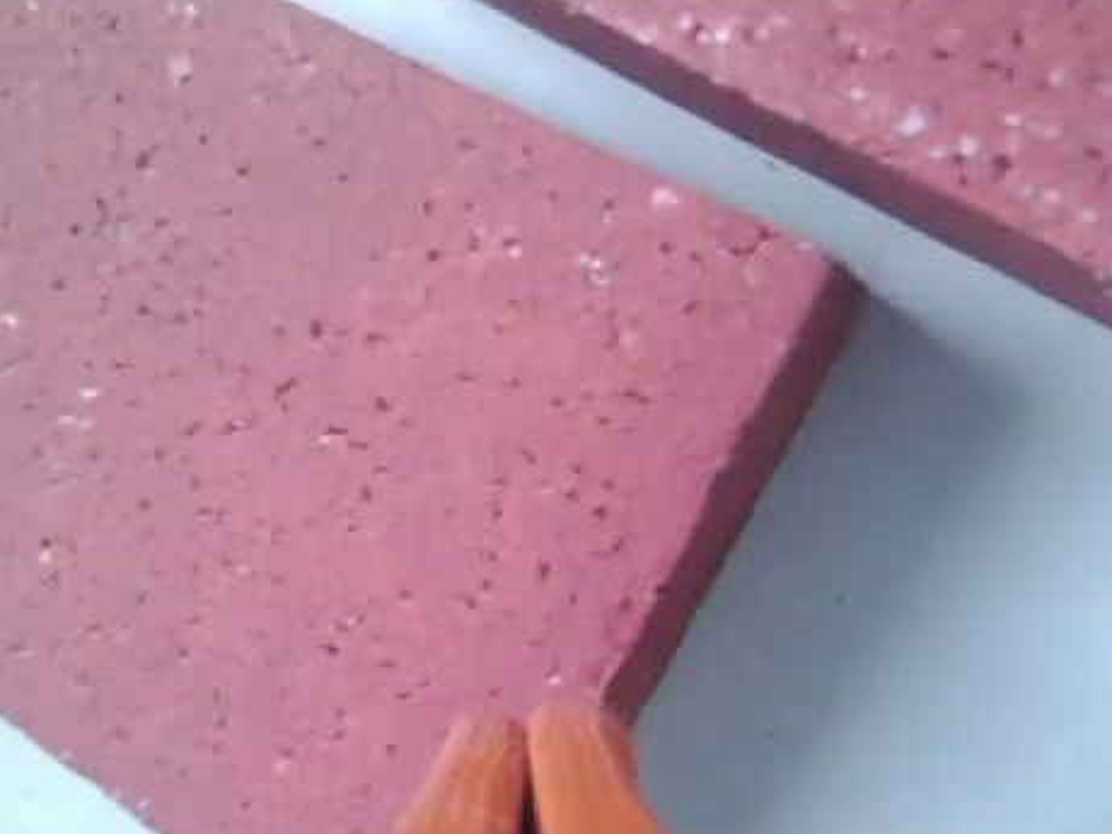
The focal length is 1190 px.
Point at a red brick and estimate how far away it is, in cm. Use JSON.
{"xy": [281, 409], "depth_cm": 16.4}
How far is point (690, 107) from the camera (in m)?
0.185
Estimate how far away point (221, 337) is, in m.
0.167
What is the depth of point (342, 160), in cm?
15.9
